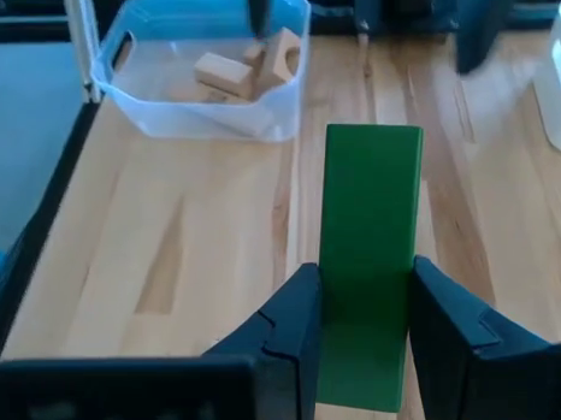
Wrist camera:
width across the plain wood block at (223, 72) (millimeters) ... 36
